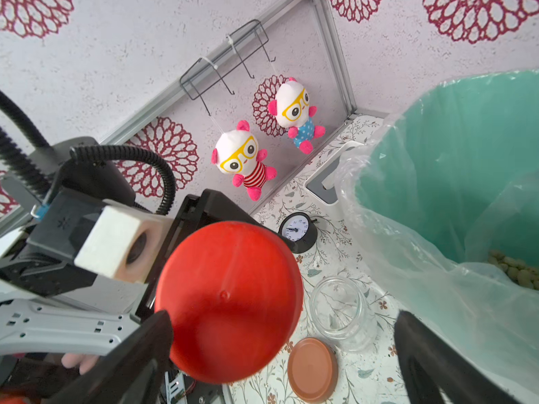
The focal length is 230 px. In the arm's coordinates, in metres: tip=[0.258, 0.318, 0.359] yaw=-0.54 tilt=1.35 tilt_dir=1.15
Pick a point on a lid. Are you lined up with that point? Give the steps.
Lid: at (312, 369)
Going straight down, the gripper lands at: (285, 325)
Error right in the picture ≈ -0.121 m, after correcting for the viewing angle (in raw pixels, the point is right of the landing spot)
Error up in the picture ≈ 0.068 m, after correcting for the viewing angle (in raw pixels, the point is below the landing spot)
Picture right, in the arm's axes = (cos(yaw), sin(yaw)) = (cos(-0.54), sin(-0.54)) = (0.858, -0.514)
Picture up, in the arm's axes = (-sin(yaw), cos(yaw)) = (0.514, 0.858)
Move = error right × picture right + error up × picture up = -0.121 × (0.858, -0.514) + 0.068 × (0.514, 0.858) = (-0.069, 0.121) m
New position = tip + move = (0.258, 0.318) + (-0.069, 0.121) = (0.189, 0.439) m
Length of the move = √((-0.069)² + 0.121²) = 0.139 m
Lined up (within 0.02 m)? 0.139 ≥ 0.02, so no
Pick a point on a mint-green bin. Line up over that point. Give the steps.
Mint-green bin: at (485, 172)
Going straight down, the gripper lands at: (285, 325)
Error right in the picture ≈ 0.198 m
Error up in the picture ≈ 0.211 m
Picture right, in the arm's axes = (cos(yaw), sin(yaw)) = (cos(-0.54), sin(-0.54)) = (0.858, -0.514)
Picture up, in the arm's axes = (-sin(yaw), cos(yaw)) = (0.514, 0.858)
Move = error right × picture right + error up × picture up = 0.198 × (0.858, -0.514) + 0.211 × (0.514, 0.858) = (0.278, 0.079) m
New position = tip + move = (0.258, 0.318) + (0.278, 0.079) = (0.536, 0.397) m
Length of the move = √(0.278² + 0.079²) = 0.289 m
Already lined up (within 0.02 m)? 0.289 ≥ 0.02, so no
